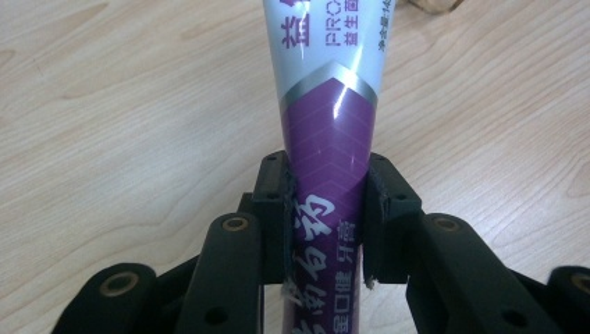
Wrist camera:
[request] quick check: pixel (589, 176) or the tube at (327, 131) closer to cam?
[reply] the tube at (327, 131)
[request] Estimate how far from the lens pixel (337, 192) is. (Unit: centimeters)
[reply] 8.7 cm
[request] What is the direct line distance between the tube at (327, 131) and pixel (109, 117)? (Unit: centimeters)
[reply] 18.3 cm
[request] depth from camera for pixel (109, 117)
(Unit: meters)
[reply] 0.204 m
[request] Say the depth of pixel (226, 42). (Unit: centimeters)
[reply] 21.2 cm
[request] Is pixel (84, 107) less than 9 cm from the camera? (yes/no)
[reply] no
